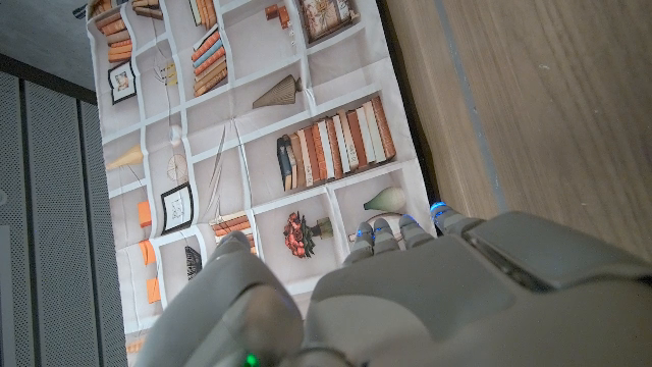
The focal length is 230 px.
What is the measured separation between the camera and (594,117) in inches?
4.78

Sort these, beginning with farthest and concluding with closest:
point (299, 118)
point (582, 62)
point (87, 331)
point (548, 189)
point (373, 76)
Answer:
point (87, 331)
point (299, 118)
point (373, 76)
point (548, 189)
point (582, 62)

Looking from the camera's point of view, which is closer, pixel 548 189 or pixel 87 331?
pixel 548 189

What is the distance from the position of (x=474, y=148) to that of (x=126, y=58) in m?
0.938

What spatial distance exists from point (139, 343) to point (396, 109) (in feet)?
2.717

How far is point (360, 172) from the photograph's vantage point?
0.472 metres

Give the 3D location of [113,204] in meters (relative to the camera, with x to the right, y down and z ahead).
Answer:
(-0.614, 0.025, 0.649)

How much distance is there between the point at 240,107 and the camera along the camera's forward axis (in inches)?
22.62

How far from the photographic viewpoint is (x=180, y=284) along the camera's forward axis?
1.887ft

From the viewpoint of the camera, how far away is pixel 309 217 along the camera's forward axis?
0.506 metres

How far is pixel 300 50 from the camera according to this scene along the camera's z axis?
55.7 cm

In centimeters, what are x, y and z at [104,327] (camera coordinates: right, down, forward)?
(-108.3, 59.4, 109.8)

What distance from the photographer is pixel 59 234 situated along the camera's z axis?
1037 mm

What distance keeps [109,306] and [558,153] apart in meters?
1.677

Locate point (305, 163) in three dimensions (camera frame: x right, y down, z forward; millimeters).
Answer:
(-50, -65, 513)

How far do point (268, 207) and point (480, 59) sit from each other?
17.55 inches

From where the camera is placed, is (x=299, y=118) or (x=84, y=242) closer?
(x=299, y=118)

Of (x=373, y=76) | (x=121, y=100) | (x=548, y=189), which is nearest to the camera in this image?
(x=548, y=189)

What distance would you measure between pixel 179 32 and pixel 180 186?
1.312 feet

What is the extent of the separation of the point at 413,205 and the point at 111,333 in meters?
1.530

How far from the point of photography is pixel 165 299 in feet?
1.913

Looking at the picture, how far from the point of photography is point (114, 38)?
0.701m

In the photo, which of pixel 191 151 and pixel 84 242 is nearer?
pixel 191 151
